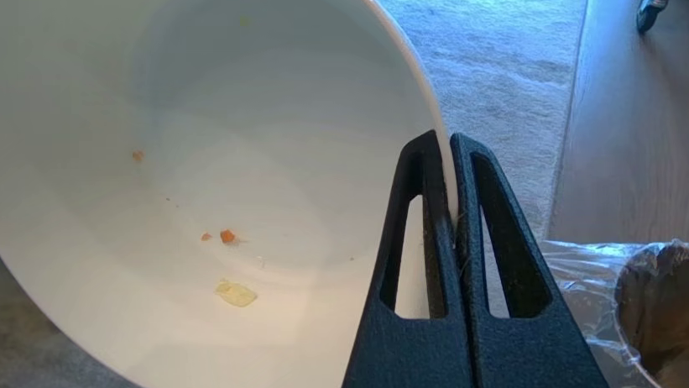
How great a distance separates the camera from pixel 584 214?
1.009 metres

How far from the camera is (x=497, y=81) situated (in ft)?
4.118

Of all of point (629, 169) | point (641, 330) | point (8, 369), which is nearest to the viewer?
point (641, 330)

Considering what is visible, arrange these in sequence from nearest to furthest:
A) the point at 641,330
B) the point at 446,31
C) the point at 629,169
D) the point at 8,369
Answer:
the point at 641,330 < the point at 8,369 < the point at 629,169 < the point at 446,31

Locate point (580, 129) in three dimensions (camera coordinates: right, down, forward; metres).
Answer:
(0.524, -0.143, 1.153)

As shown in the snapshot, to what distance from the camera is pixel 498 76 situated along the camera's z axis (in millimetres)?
1264

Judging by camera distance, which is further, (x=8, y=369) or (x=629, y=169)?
(x=629, y=169)

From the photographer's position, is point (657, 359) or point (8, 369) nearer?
point (657, 359)

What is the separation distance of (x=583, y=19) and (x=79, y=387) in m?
1.408

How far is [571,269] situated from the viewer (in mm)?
572

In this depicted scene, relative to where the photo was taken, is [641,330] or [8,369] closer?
[641,330]

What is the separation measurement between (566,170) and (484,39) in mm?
462

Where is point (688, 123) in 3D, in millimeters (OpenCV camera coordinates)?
(791, -160, 1161)

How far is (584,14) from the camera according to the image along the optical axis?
1430mm

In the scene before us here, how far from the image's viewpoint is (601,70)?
1280 millimetres

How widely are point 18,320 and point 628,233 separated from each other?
1.046 meters

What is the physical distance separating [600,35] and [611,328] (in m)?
1.098

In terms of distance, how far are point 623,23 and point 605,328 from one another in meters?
1.188

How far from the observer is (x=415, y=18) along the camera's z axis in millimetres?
1423

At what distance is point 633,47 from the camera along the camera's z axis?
52.61 inches

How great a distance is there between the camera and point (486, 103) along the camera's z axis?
120.3 centimetres

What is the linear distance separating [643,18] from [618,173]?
55.7 cm

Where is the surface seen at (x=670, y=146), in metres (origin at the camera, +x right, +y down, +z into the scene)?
(0.717, -0.103, 1.117)
